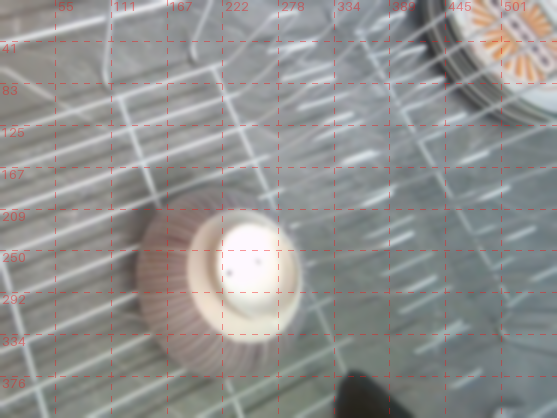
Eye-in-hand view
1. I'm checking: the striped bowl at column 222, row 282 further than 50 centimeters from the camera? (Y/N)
N
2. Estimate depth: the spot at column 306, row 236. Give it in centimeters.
39.5 centimeters
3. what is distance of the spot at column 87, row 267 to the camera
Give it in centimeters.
30.4 centimeters
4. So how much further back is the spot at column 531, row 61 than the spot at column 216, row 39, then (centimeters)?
10.7 centimeters
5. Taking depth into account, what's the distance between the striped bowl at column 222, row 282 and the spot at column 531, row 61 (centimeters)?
38.5 centimeters
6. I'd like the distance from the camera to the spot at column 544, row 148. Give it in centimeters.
53.1 centimeters
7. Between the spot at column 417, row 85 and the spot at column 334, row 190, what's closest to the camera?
the spot at column 334, row 190
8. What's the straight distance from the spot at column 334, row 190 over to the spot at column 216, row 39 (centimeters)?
15.3 centimeters
